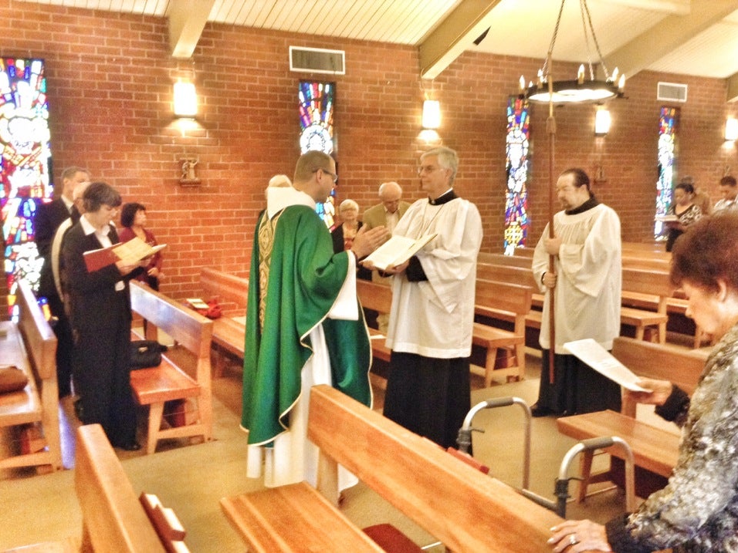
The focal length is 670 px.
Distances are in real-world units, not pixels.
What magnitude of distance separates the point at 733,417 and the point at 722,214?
1.44 feet

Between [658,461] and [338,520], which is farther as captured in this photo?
[658,461]

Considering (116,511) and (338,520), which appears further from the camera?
(338,520)

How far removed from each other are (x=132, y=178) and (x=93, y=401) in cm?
374

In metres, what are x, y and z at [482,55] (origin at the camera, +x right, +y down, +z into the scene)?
(1.52, -2.94, 8.93)

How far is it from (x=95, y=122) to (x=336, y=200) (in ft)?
9.21

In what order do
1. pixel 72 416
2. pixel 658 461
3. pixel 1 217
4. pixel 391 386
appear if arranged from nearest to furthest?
pixel 658 461 < pixel 391 386 < pixel 72 416 < pixel 1 217

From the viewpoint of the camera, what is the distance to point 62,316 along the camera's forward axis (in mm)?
4904

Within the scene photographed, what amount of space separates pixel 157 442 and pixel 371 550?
2.53 m

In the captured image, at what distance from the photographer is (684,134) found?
1097 centimetres

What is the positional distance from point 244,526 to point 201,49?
20.0 feet

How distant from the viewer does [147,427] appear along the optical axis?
438 cm

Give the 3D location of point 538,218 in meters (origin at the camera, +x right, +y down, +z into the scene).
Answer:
(2.46, -0.84, 9.70)

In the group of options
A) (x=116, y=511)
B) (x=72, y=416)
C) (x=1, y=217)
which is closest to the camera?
(x=116, y=511)

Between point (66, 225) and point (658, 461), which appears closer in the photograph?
point (658, 461)

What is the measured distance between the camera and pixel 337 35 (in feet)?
25.7

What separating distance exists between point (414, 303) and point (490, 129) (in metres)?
5.91

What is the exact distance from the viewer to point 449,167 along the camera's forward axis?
367 cm

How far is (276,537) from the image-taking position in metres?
2.11

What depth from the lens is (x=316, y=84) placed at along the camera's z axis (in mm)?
7809

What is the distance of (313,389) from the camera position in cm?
253

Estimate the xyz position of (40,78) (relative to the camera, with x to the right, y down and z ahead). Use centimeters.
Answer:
(-315, -190, 642)

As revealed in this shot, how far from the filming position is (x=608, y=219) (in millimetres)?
4312
